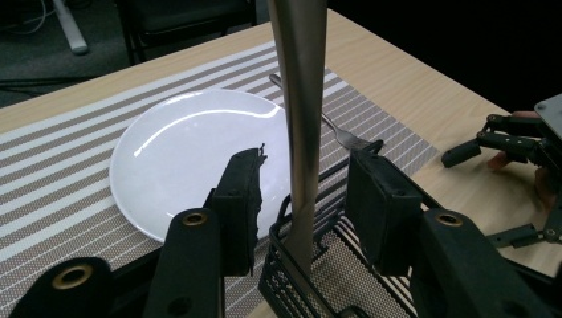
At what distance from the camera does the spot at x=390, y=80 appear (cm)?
It's 42.9 centimeters away.
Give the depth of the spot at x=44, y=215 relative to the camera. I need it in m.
The depth is 0.256 meters.
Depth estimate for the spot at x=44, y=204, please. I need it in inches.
10.3 inches, roughly.
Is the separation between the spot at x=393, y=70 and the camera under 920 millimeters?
Yes
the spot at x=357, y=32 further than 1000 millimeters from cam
No
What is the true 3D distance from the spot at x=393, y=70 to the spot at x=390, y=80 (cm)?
Somewhere around 2.8 centimeters.
